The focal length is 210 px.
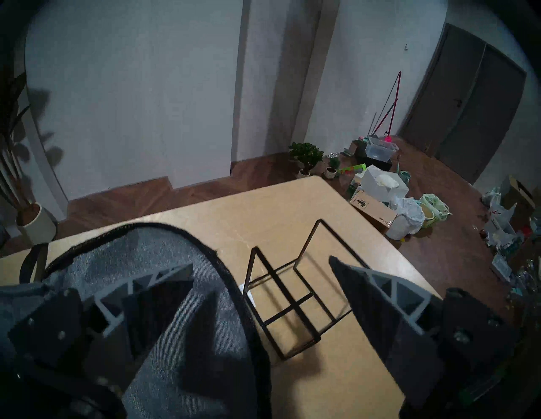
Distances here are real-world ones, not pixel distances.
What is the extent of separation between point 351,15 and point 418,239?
6.290 ft

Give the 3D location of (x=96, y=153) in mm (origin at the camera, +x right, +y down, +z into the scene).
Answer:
(-1168, -380, 1248)

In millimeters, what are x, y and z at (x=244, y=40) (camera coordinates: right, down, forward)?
(-154, -1178, 1295)

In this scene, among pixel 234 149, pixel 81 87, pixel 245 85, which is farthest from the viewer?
pixel 234 149

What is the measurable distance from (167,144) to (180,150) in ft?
0.35

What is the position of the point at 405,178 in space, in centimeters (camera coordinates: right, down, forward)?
(135.8, -28.8, 189.3)

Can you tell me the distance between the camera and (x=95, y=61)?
0.90 m

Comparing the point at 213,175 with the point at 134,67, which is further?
the point at 213,175

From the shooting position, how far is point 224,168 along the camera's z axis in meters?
1.72

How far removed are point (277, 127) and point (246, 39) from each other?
82.6cm

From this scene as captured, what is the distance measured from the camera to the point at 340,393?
248 mm

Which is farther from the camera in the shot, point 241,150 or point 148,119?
point 241,150

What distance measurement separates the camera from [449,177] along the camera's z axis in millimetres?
2688

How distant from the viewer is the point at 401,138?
3422 millimetres

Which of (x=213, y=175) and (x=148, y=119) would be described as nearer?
(x=148, y=119)

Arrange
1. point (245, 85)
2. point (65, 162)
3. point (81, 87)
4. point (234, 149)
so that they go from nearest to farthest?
point (81, 87), point (65, 162), point (245, 85), point (234, 149)

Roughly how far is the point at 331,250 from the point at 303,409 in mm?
285

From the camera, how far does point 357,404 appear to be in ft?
0.78

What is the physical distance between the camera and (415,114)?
311.7cm

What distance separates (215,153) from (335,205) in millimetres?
1265

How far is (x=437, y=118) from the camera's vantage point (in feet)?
9.20

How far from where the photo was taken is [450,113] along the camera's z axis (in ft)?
8.56

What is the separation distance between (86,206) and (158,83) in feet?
3.27
